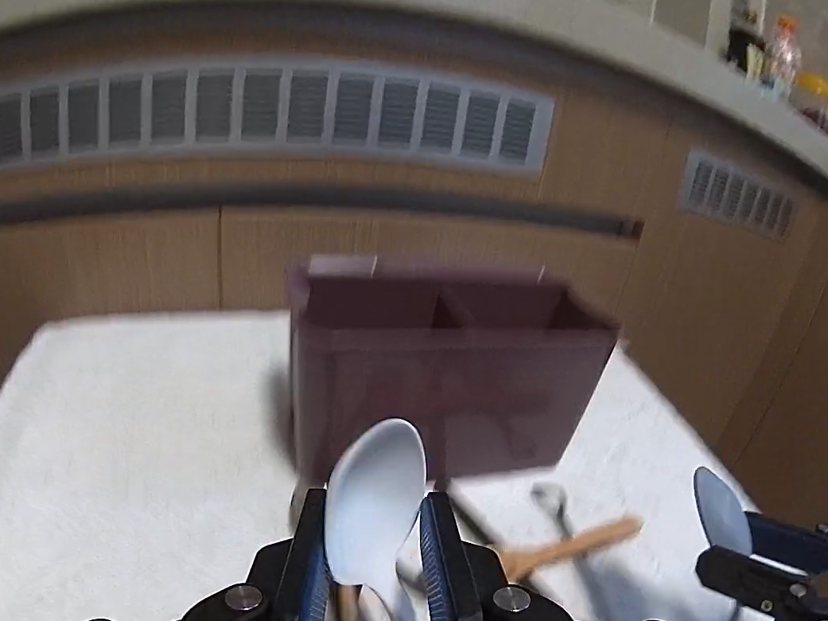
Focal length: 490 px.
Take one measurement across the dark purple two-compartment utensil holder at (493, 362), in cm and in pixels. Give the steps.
Physical size: about 12.5 cm
Edges: (452, 268), (457, 476)
Size in the image = sqrt((457 - 452)^2 + (476 - 268)^2) = 208 px
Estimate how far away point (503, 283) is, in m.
0.30
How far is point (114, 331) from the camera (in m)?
0.38
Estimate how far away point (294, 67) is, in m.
0.32
